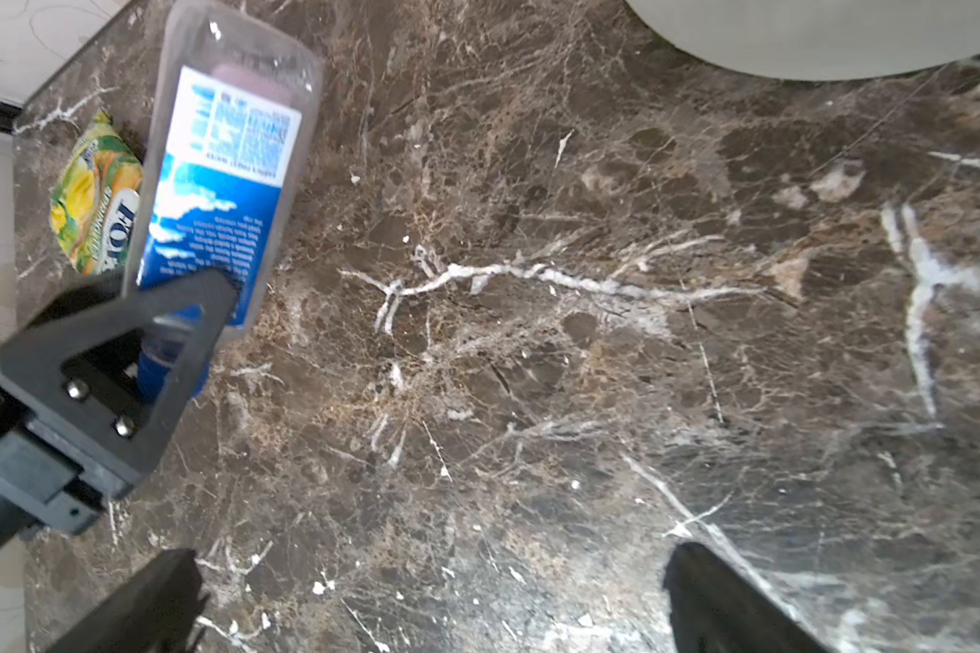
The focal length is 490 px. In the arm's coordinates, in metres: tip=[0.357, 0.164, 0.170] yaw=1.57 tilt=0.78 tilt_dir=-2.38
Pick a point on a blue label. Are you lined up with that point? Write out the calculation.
Blue label: at (234, 133)
Where the gripper would land if it went straight down: (620, 432)
Offset right in the image ≈ -0.102 m
Offset up in the image ≈ 0.111 m
Image right, in the arm's axes = (cos(yaw), sin(yaw)) = (cos(1.57), sin(1.57)) = (0.001, 1.000)
Image up, in the arm's axes = (-sin(yaw), cos(yaw)) = (-1.000, 0.001)
Move = offset right · image right + offset up · image up = -0.102 · (0.001, 1.000) + 0.111 · (-1.000, 0.001) = (-0.111, -0.102) m
Target = tip + move = (0.357, 0.164) + (-0.111, -0.102) = (0.246, 0.062) m
Length of the move = √((-0.111)² + (-0.102)²) = 0.151 m
Lined up (within 0.02 m)? 0.151 ≥ 0.02, so no
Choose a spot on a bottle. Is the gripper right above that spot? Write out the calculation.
Bottle: at (239, 88)
Where the gripper would land if it went straight down: (620, 432)
Offset right in the image ≈ -0.095 m
Offset up in the image ≈ 0.125 m
Image right, in the arm's axes = (cos(yaw), sin(yaw)) = (cos(1.57), sin(1.57)) = (0.001, 1.000)
Image up, in the arm's axes = (-sin(yaw), cos(yaw)) = (-1.000, 0.001)
Move = offset right · image right + offset up · image up = -0.095 · (0.001, 1.000) + 0.125 · (-1.000, 0.001) = (-0.125, -0.095) m
Target = tip + move = (0.357, 0.164) + (-0.125, -0.095) = (0.232, 0.069) m
Length of the move = √((-0.125)² + (-0.095)²) = 0.157 m
Lined up (within 0.02 m)? 0.157 ≥ 0.02, so no
